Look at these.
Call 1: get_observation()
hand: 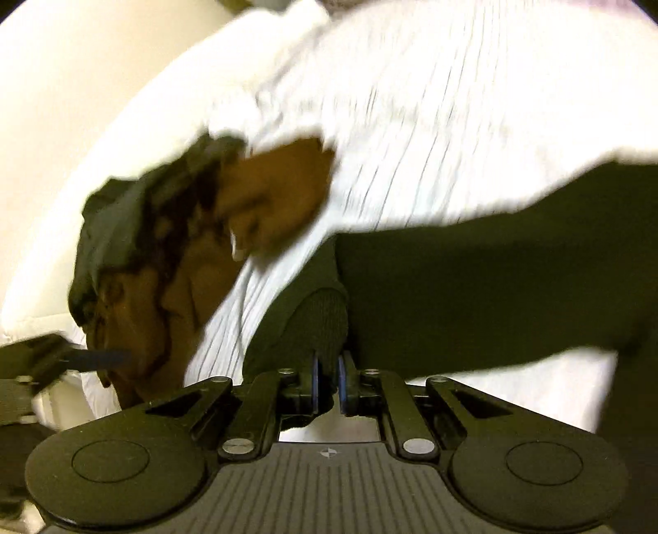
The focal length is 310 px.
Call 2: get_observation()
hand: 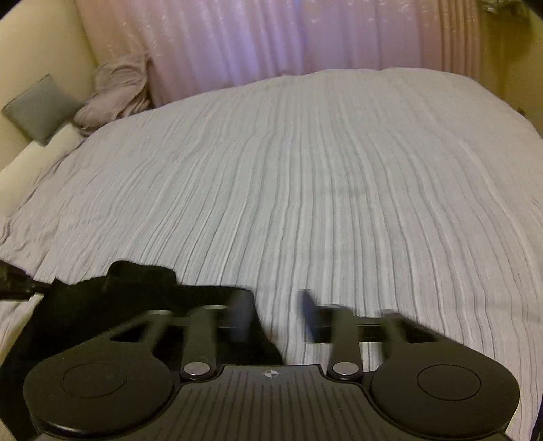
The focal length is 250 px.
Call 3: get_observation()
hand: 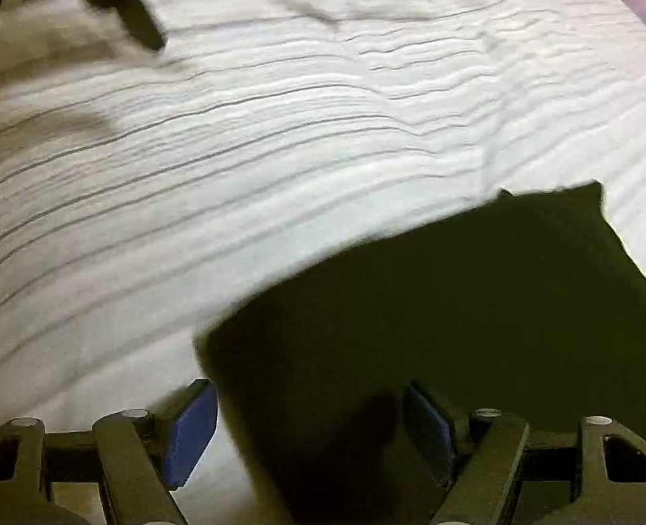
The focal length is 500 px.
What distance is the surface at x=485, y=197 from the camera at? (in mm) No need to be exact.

251 millimetres

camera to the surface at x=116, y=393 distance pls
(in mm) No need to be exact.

126 millimetres

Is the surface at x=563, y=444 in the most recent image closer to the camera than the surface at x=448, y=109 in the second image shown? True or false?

true

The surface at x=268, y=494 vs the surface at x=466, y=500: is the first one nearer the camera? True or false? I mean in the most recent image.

false

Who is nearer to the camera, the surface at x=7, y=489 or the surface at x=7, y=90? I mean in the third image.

the surface at x=7, y=489

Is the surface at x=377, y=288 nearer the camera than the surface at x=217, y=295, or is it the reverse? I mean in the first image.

the surface at x=377, y=288

